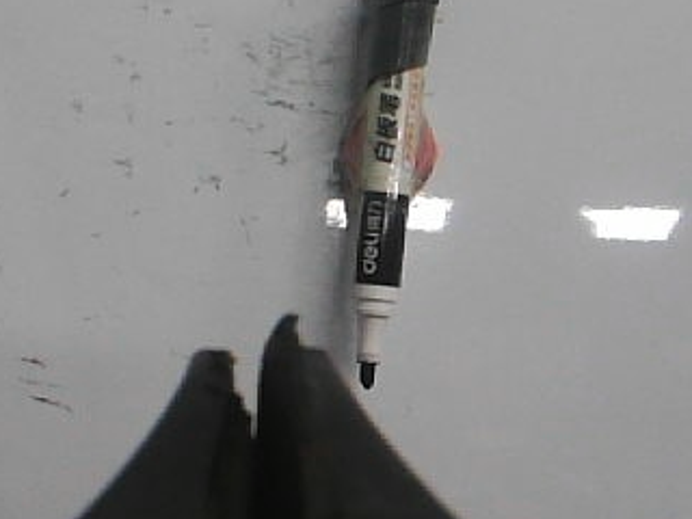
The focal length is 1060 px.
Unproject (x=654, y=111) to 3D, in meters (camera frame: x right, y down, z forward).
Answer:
(0.101, -0.049, 0.356)

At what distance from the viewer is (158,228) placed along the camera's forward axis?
34.3 cm

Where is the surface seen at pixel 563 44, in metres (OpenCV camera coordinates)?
(0.072, -0.071, 0.354)

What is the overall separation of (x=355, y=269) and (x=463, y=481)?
0.250 ft

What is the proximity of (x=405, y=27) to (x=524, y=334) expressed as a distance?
0.107 metres

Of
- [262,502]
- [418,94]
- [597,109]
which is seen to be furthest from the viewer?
[597,109]

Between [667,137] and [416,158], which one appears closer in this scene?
[416,158]

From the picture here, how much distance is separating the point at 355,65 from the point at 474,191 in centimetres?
5.7

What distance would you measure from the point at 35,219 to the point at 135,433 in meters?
0.077

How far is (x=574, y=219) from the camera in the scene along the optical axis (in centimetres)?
35.4

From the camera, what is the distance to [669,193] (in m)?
0.356

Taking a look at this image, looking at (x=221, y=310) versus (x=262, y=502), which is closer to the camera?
(x=262, y=502)

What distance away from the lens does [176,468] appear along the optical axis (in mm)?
96

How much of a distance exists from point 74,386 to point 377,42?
14.6 centimetres

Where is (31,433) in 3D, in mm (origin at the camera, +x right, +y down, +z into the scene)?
(-102, 56, 341)

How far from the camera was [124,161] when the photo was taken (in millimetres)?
342

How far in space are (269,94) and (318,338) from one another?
0.082m

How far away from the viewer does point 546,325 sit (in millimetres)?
354

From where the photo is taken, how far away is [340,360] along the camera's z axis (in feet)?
1.139

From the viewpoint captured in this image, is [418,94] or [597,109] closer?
[418,94]

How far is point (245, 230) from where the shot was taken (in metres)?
0.345

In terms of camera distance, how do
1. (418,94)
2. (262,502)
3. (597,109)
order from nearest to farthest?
(262,502) → (418,94) → (597,109)

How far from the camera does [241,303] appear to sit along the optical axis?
0.345 meters
